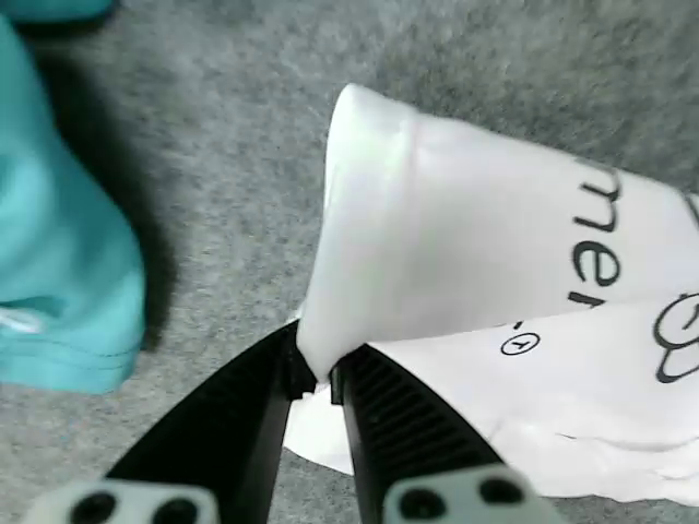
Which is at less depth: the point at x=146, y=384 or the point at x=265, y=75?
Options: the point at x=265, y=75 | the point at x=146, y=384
the point at x=265, y=75
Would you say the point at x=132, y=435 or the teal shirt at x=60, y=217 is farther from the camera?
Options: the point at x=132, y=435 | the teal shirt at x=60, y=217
the point at x=132, y=435
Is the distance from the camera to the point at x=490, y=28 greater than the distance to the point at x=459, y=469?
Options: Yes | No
Yes
